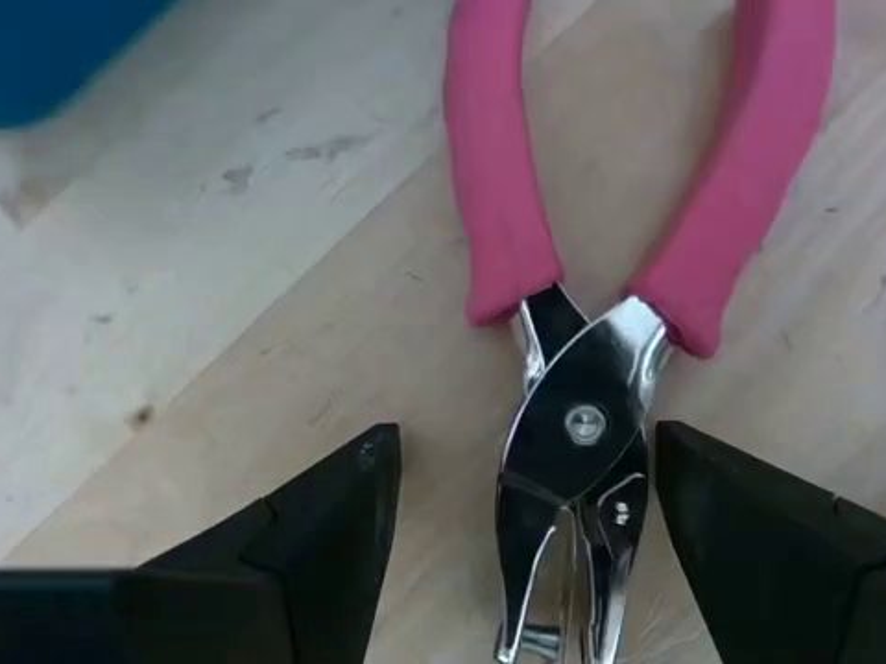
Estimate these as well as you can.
> Would the NumPy slice img[:, :img.shape[1] // 2] include the part of the blue tray near (0, 54)?
Yes.
> Which way, left or right, should you tell someone standing in front of the camera and facing it to turn so the pink-handled pliers near (584, 399) is straight ahead?
Left.
